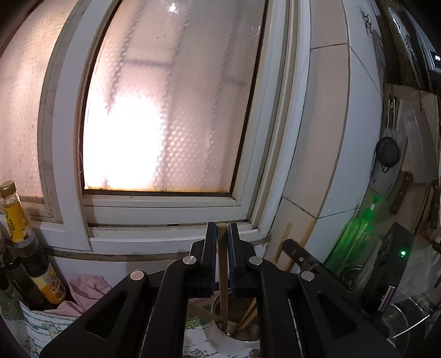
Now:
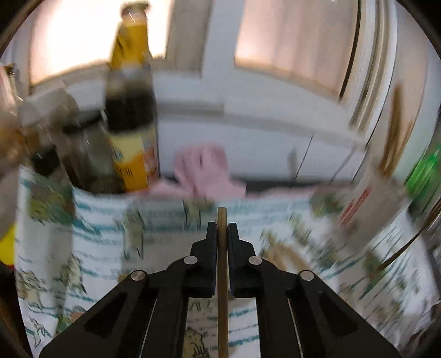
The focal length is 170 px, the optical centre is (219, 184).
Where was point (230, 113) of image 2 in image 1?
[96, 253]
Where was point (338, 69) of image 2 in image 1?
[224, 163]
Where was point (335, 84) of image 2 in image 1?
[222, 181]
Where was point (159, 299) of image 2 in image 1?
on the gripper
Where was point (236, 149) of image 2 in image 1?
[111, 277]
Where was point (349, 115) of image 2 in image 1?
[243, 209]
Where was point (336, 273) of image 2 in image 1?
out of view
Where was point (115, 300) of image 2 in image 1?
on the gripper
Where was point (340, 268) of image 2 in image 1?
out of view
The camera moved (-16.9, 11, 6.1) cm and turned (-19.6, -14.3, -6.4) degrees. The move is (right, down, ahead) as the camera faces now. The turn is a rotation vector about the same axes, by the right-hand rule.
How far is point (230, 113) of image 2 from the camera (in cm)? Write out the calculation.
Match in image 1: (96, 253)
Lens distortion: too large to triangulate
Depth by eye ≈ 22.7 cm
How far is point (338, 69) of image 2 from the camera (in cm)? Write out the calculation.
Match in image 1: (224, 163)
Lens distortion: too large to triangulate
Depth by eye ≈ 24.9 cm
